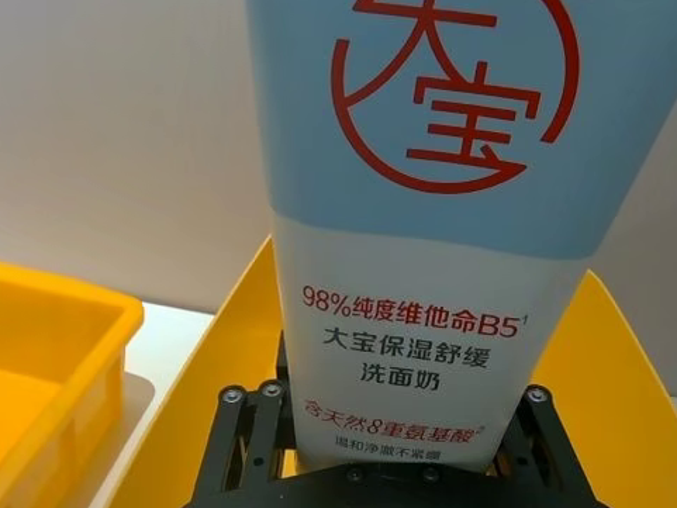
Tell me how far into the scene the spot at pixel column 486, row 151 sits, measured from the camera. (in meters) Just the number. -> 0.076
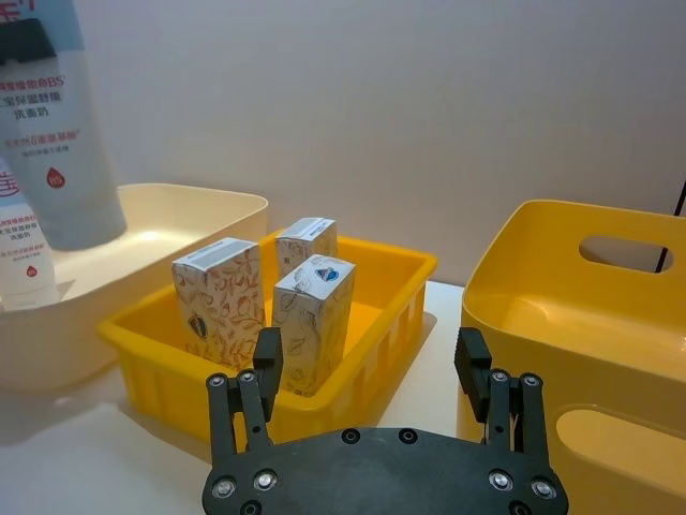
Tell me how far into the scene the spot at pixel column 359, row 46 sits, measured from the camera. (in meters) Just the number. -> 0.460
